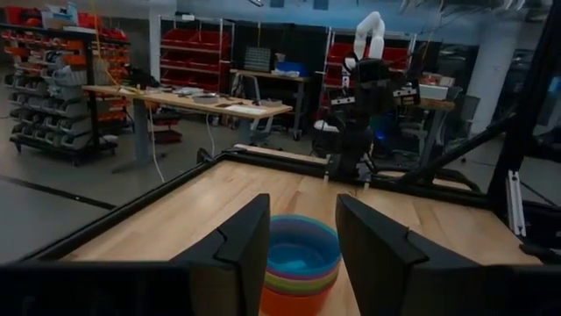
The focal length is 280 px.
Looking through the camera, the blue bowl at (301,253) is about 1.3ft away.
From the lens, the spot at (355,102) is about 1.9ft away.
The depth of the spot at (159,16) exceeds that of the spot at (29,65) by 7.1ft.
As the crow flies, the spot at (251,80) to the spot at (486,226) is 10.4ft.
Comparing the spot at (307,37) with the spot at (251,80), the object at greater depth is the spot at (307,37).
